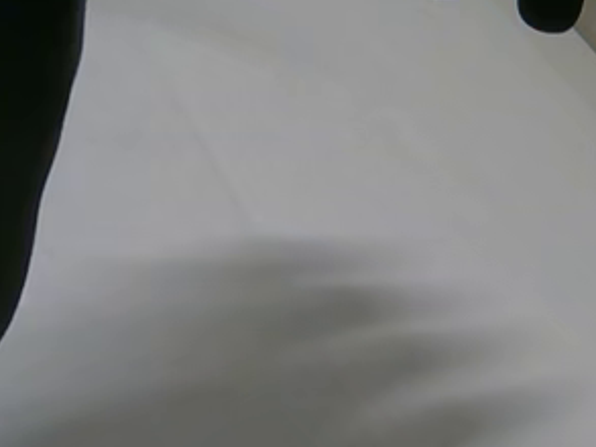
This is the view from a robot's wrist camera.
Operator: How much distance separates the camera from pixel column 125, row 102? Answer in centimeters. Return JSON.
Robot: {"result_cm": 25.6}
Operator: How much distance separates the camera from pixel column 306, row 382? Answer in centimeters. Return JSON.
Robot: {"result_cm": 20.7}
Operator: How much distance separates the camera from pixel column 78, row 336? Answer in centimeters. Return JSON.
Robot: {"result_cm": 18.2}
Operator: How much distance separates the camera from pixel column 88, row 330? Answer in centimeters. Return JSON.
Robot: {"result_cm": 18.5}
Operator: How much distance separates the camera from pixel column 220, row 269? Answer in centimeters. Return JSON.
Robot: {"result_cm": 22.2}
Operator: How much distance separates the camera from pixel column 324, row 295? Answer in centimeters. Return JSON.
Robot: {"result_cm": 23.7}
